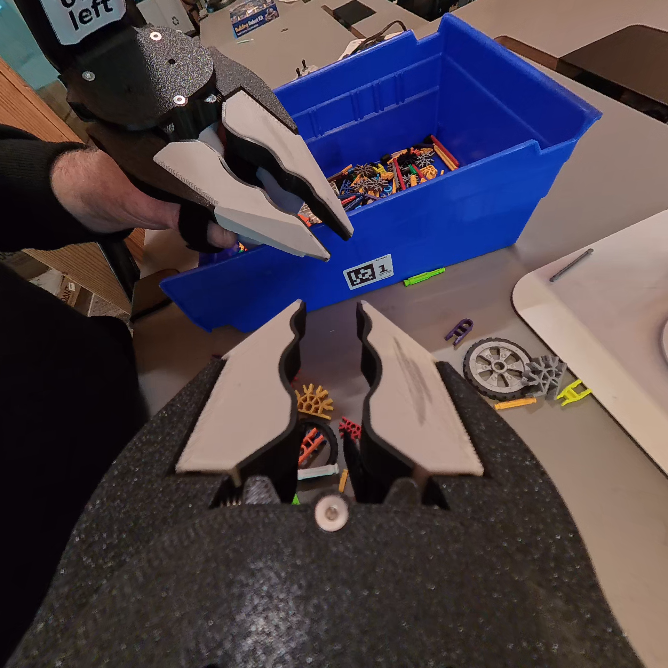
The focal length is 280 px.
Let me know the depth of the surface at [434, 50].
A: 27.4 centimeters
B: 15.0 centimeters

A

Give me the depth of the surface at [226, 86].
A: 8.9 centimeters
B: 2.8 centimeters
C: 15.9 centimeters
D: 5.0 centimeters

C

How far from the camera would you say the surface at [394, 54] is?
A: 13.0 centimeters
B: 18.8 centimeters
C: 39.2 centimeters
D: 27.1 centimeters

D

